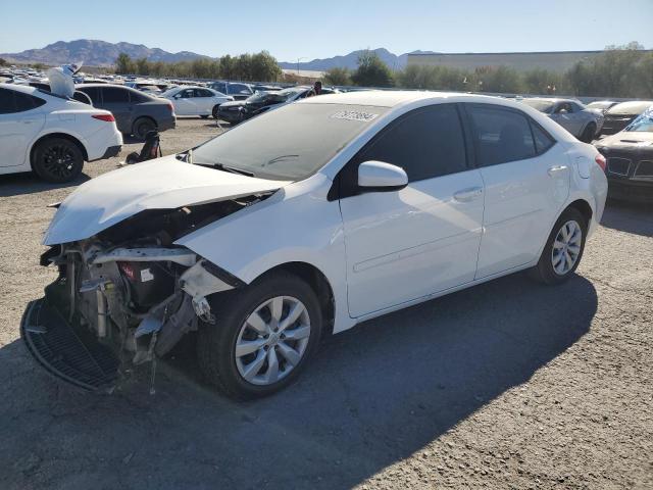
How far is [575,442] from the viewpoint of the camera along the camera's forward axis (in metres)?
2.83

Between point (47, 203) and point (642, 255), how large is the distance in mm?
7606

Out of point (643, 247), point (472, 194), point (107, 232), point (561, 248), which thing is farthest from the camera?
point (643, 247)

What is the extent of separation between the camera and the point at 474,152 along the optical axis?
393 centimetres

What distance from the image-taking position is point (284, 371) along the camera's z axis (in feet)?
10.3

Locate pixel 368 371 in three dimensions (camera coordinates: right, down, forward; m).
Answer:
(0.28, 0.82, 3.44)

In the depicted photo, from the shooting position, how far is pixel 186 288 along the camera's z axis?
2.74m

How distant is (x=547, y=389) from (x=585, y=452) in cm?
57

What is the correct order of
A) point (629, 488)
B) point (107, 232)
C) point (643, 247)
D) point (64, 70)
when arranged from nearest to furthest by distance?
point (629, 488) < point (107, 232) < point (643, 247) < point (64, 70)

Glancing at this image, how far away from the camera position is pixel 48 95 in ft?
28.4

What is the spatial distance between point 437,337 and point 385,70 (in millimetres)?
65276

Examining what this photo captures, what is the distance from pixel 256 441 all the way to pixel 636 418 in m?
2.18

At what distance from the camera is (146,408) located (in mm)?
2961

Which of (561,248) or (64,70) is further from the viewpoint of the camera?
(64,70)

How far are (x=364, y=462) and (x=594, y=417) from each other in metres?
1.42

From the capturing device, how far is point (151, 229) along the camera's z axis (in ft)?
10.2

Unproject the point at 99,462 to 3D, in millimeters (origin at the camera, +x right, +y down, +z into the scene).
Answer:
(-1091, 1047, 2539)

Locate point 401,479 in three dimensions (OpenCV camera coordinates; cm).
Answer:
(36, 112, 253)

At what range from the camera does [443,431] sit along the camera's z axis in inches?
113

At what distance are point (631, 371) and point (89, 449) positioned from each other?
11.1 feet

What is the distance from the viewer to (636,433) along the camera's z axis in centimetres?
293

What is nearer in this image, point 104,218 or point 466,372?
point 104,218

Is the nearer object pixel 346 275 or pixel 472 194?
pixel 346 275
